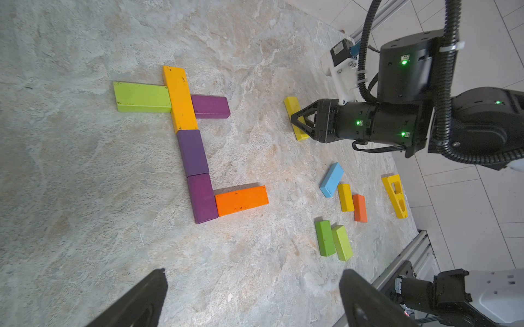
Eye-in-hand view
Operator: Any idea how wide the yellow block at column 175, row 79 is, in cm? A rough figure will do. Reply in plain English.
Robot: The real-world width of the yellow block at column 175, row 79 is close to 3 cm.
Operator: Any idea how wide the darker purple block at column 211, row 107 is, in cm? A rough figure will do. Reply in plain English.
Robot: The real-world width of the darker purple block at column 211, row 107 is close to 3 cm.
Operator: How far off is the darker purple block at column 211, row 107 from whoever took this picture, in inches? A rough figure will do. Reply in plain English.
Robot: The darker purple block at column 211, row 107 sits 11 in from the camera.
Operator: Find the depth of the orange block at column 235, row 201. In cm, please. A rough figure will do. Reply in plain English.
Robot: Seen from the camera, the orange block at column 235, row 201 lies at a depth of 26 cm.
